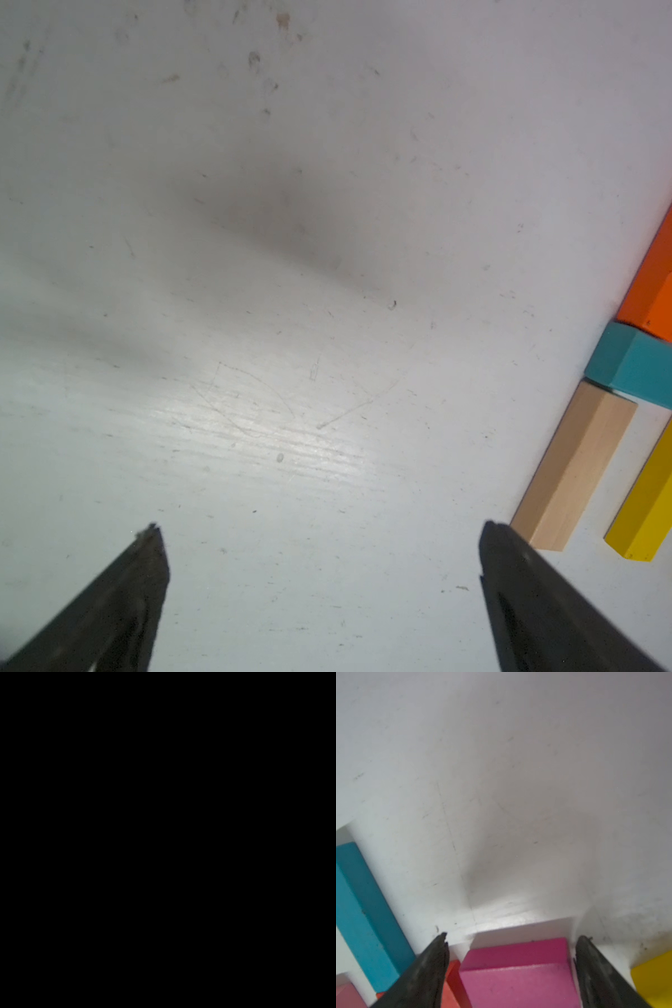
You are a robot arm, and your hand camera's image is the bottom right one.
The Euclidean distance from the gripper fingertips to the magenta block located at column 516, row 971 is 1.2 cm.
